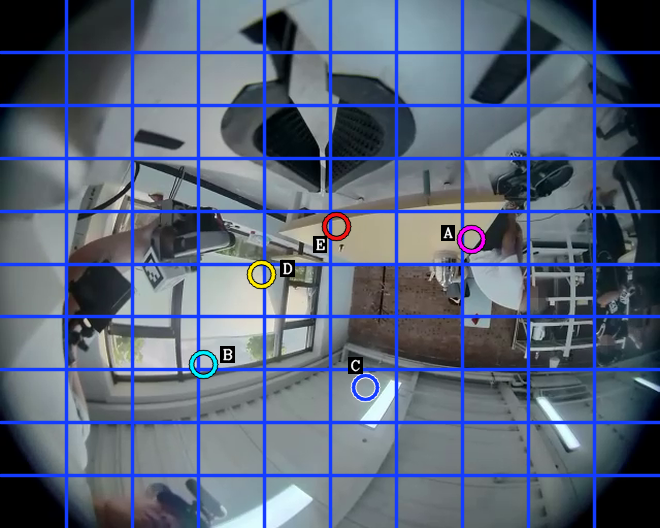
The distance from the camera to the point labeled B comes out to 1.52 m.
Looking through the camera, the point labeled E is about 0.63 m away.
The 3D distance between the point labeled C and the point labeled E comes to 2.93 m.
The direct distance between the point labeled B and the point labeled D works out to 1.56 m.
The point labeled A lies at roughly 0.54 m from the camera.
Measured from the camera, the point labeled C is 2.27 m away.
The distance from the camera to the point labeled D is 2.33 m.
